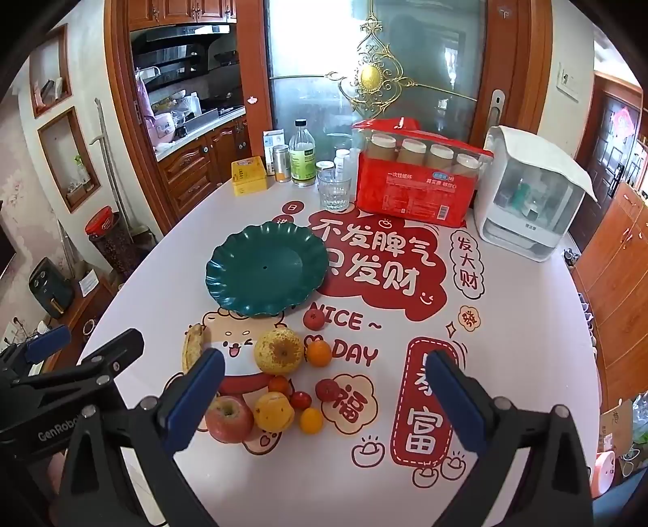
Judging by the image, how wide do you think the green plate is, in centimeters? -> 24.1
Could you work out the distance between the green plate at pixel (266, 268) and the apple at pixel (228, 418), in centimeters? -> 29.5
